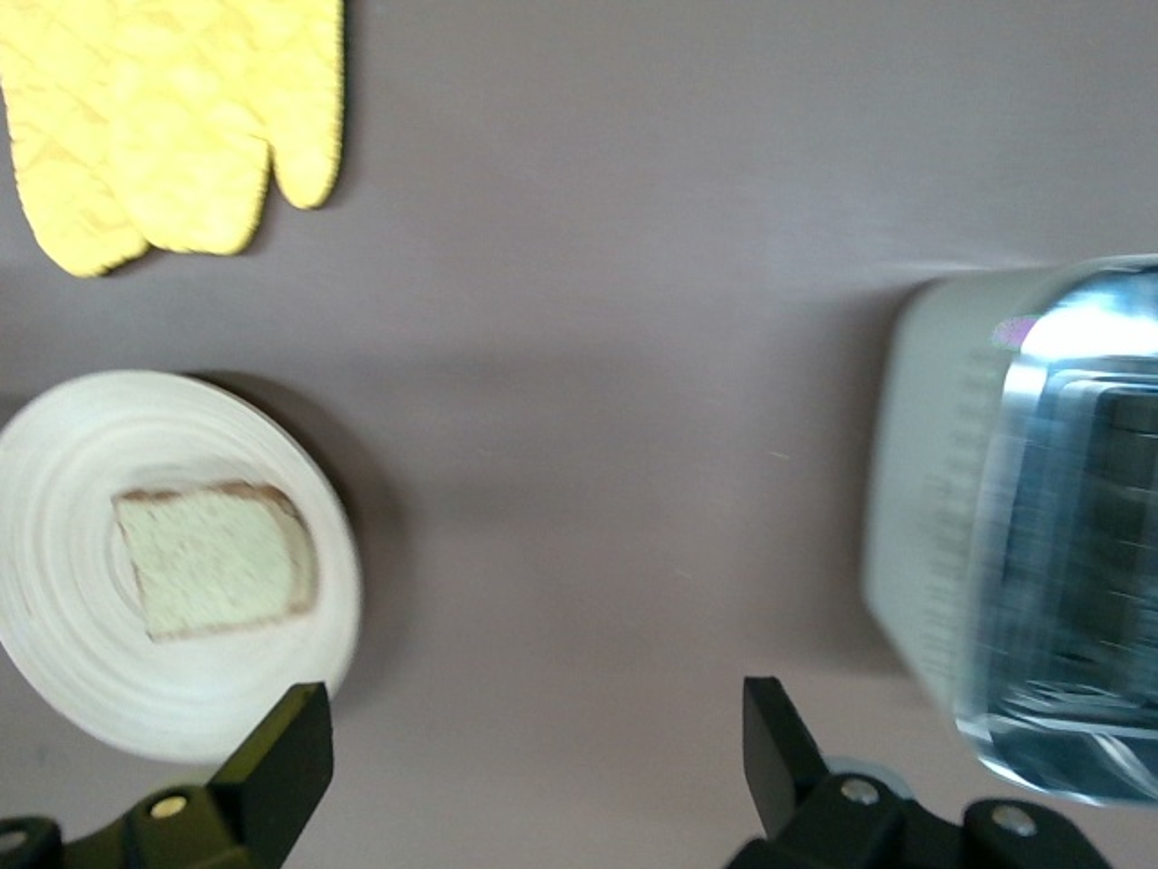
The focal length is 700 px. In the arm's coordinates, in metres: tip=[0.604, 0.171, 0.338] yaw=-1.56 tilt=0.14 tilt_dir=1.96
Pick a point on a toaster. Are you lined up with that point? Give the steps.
Toaster: pixel (1032, 544)
Where the gripper would land: (625, 441)
Gap right in the image ≈ 0.188 m
Gap up in the image ≈ -0.013 m
Image right, in the arm's axes = (cos(yaw), sin(yaw)) = (cos(-1.56), sin(-1.56)) = (0.011, -1.000)
Image up, in the arm's axes = (-sin(yaw), cos(yaw)) = (1.000, 0.011)
Move = gap right × image right + gap up × image up = 0.188 × (0.011, -1.000) + (-0.013) × (1.000, 0.011) = (-0.011, -0.188) m
Target = tip + move = (0.604, 0.171) + (-0.011, -0.188) = (0.593, -0.017) m
Distance to move = √((-0.011)² + (-0.188)²) = 0.188 m
Lined up (within 0.02 m)? 0.188 ≥ 0.02, so no
